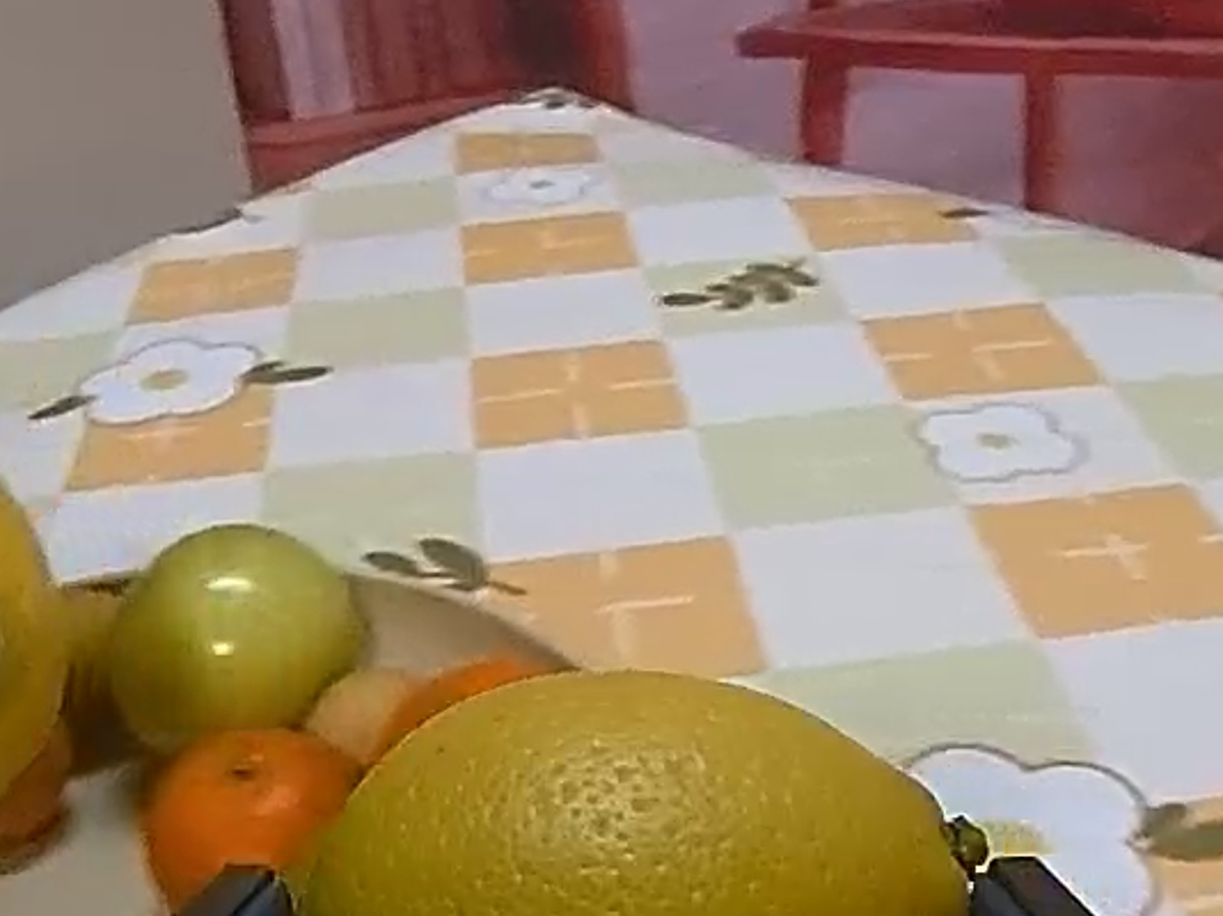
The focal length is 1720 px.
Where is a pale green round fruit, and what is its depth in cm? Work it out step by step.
Location: (232, 628)
Edges: (109, 655), (356, 605)
Size in pixels = sqrt((356 - 109)**2 + (655 - 605)**2) = 252 px
Real size ~ 4.6 cm
Depth = focal length * real size / size in pixels = 1720 * 4.6 / 252 = 31.4 cm
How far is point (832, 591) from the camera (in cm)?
36.5
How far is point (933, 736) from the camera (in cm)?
31.9
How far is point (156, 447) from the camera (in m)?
0.452
